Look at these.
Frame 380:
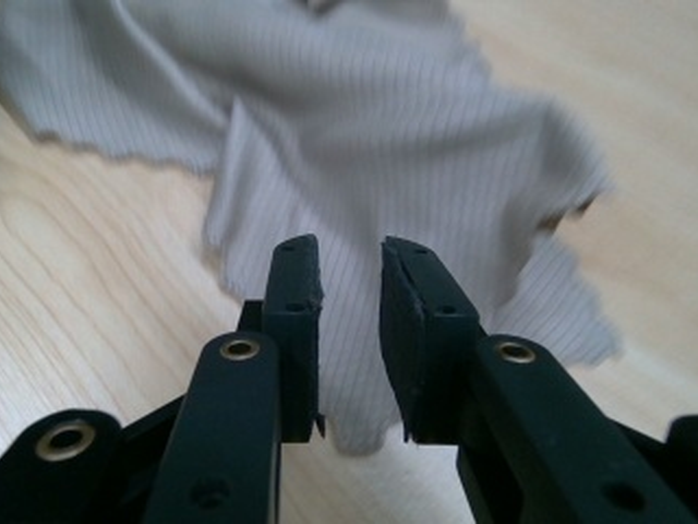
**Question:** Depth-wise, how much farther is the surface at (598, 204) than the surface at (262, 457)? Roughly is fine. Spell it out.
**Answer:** thirteen centimetres

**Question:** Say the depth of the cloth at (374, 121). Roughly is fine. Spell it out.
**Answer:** sixteen centimetres

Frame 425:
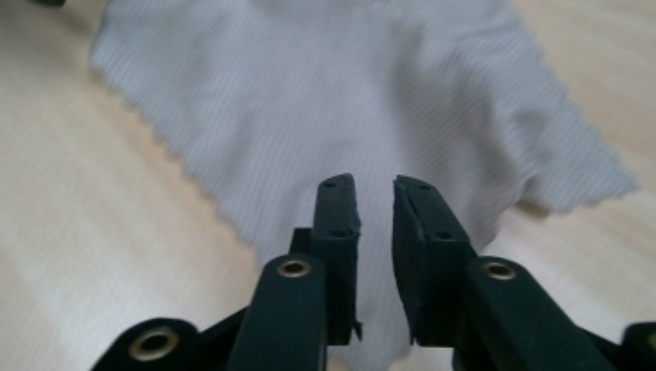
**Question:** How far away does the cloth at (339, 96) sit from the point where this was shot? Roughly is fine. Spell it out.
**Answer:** twenty centimetres

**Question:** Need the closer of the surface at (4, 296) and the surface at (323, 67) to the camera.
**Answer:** the surface at (4, 296)

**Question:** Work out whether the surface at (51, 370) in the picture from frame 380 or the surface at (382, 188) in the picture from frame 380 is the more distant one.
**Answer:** the surface at (382, 188) in the picture from frame 380

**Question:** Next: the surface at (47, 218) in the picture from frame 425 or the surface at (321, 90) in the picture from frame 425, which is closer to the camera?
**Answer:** the surface at (47, 218) in the picture from frame 425

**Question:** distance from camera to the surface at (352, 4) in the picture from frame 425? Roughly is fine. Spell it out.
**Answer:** twenty-four centimetres

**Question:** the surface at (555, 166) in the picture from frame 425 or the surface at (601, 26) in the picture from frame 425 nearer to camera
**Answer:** the surface at (555, 166) in the picture from frame 425

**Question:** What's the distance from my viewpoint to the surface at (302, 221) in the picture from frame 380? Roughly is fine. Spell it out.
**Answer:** fifteen centimetres

